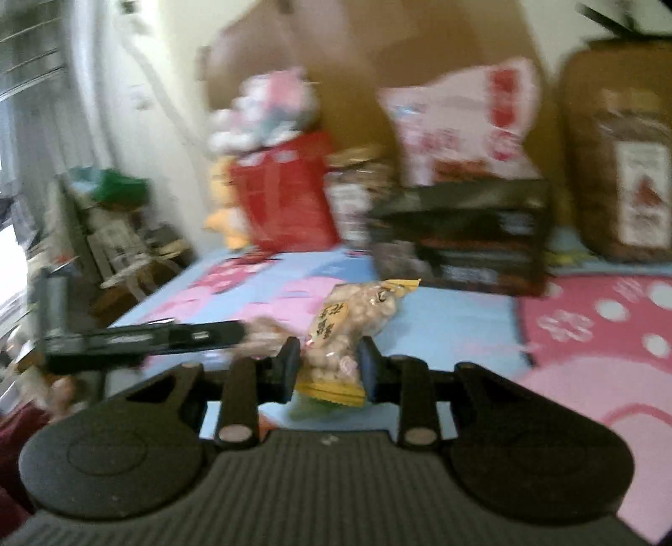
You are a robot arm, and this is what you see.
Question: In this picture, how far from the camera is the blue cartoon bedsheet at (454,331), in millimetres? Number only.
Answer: 240

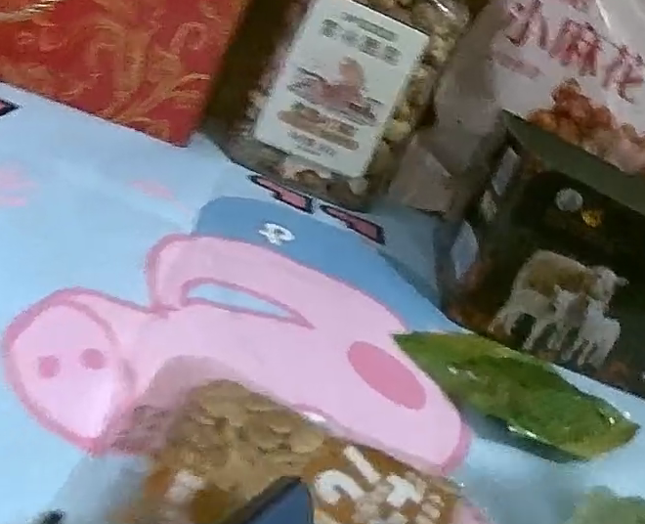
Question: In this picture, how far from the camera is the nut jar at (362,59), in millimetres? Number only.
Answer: 367

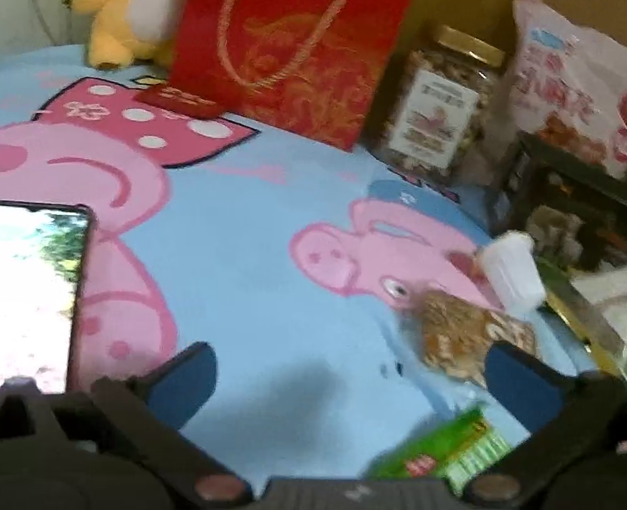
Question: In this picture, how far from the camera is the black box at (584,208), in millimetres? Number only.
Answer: 348

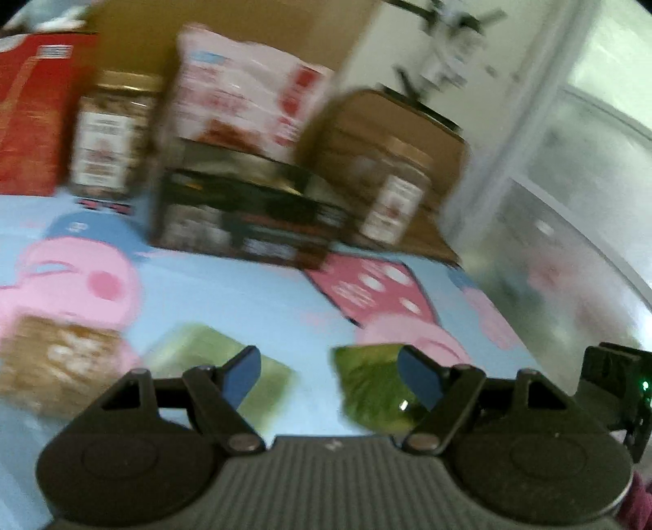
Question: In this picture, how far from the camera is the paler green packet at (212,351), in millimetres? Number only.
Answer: 190

